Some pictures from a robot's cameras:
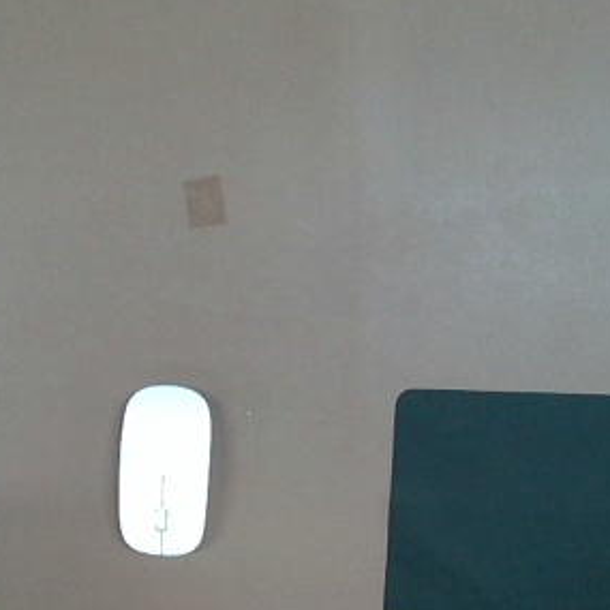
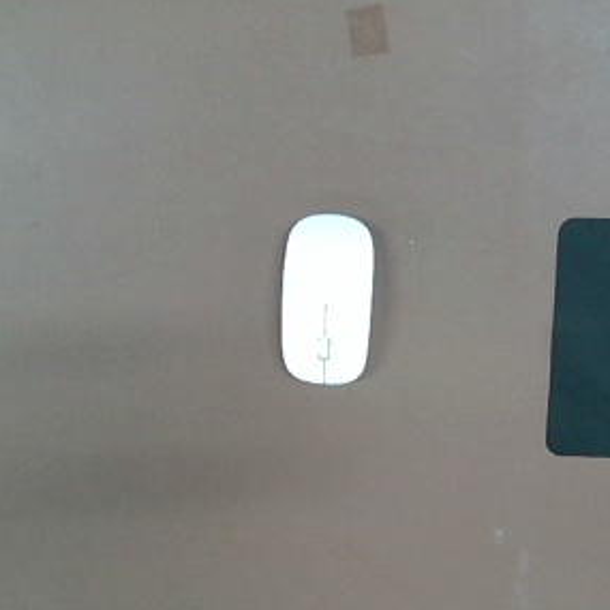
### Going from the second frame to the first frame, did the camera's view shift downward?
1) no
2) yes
1

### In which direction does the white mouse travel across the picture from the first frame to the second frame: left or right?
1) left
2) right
2

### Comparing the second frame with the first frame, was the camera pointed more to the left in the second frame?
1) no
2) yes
2

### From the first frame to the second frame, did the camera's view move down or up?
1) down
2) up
1

